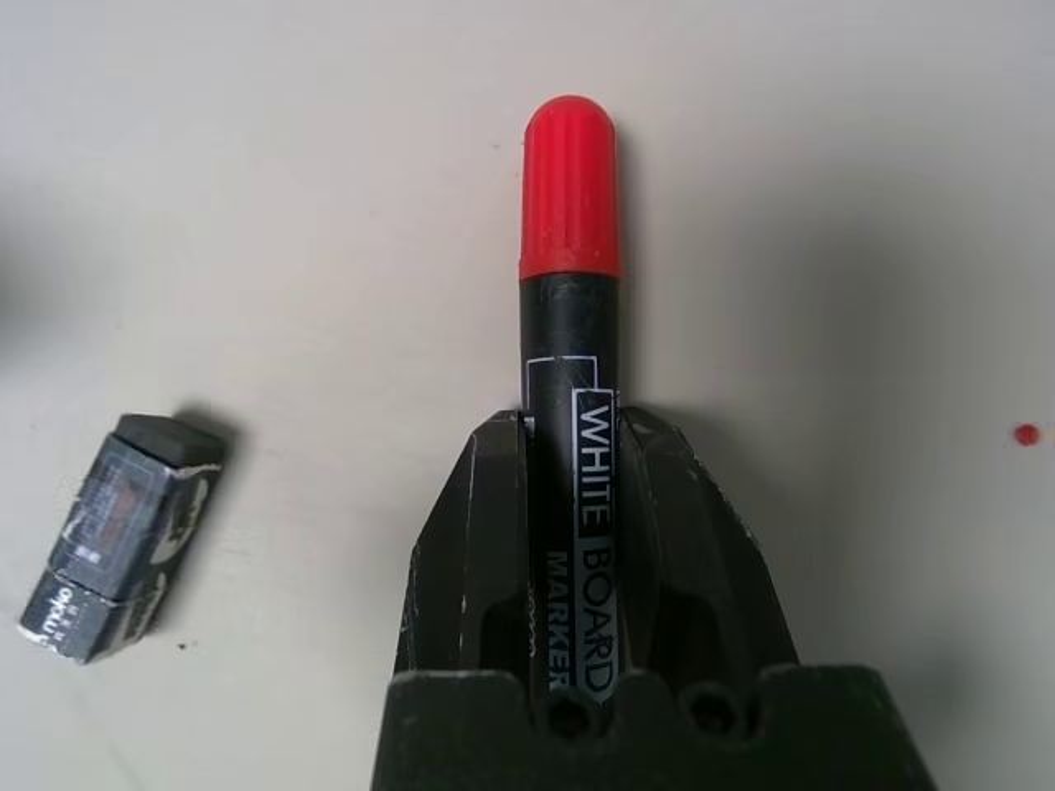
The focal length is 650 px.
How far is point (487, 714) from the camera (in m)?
0.059
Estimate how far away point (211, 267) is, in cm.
12.8
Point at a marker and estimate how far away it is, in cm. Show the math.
Location: (569, 246)
Endpoints: (523, 398), (617, 398)
Apparent size = 617 − 523 = 94 px
Physical size ≈ 1.6 cm
Depth = focal length × physical size ÷ apparent size = 650 × 1.6 ÷ 94 = 11.1 cm
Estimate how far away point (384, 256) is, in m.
0.125
